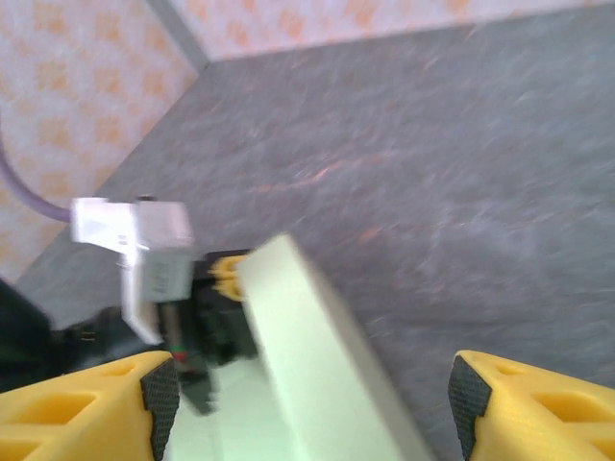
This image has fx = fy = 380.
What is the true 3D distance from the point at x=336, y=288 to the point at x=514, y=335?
About 5.5 inches apart.
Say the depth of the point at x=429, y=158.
Close to 14.7 inches.
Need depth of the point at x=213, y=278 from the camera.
Estimated at 9.5 inches.
